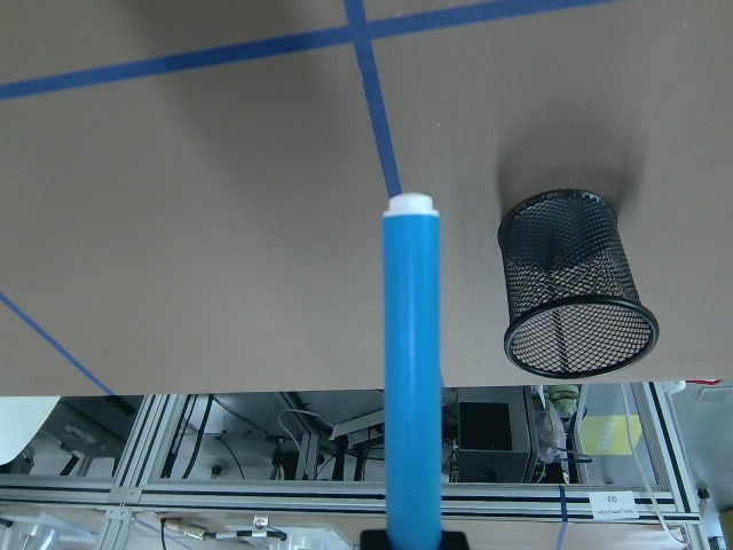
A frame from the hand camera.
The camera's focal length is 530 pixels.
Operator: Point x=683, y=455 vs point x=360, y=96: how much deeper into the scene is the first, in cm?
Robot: 74.5 cm
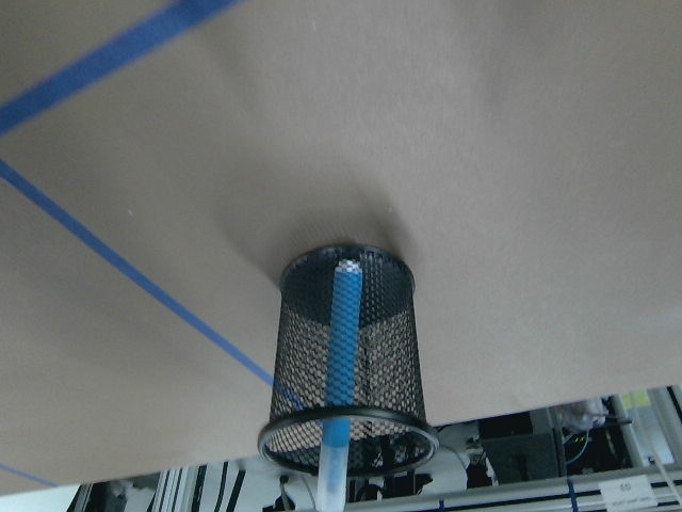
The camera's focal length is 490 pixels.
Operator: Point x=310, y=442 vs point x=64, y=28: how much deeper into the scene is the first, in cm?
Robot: 9.2 cm
